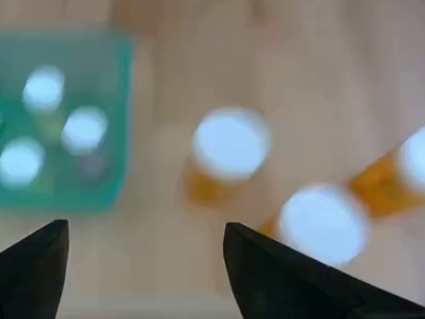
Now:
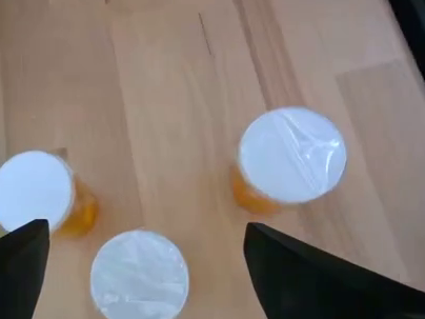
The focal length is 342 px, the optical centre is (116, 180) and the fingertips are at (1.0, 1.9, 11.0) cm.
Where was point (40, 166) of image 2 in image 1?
[240, 132]
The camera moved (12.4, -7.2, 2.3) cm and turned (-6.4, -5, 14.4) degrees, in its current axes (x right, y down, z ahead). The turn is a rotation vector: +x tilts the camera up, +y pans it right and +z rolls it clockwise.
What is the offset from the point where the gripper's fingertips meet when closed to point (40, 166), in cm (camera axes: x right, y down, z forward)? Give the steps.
Same point in image 1: (240, 132)
Lens distortion: small
Without the rotation = (240, 132) rotated by (6.4, 5, -14.4) degrees = (257, 55)
Disparity in x = 257 - 40 = 217 px
Pixels from centre = 257 - 116 = 141 px
Depth = (focal length * move right - pixels from centre * move ahead) / disparity = (342 * 12.4 - 141 * 2.3) / 217 = (4240.8 - 324.3) / 217 = 3916.5 / 217 = 18.0 cm
Right of the camera = (x - centre x) * depth / focal length = (40 - 116) * 18.0 / 342 = -4.0 cm
Down from the camera = (y - centre y) * depth / focal length = (166 - 180) * 18.0 / 342 = -0.7 cm
Offset = (right, down, depth) - fingertips = (-4.0, -0.7, 18.0) - (1.0, 1.9, 11.0) = (-5.0, -2.6, 7.0) cm
Between the fingers? no
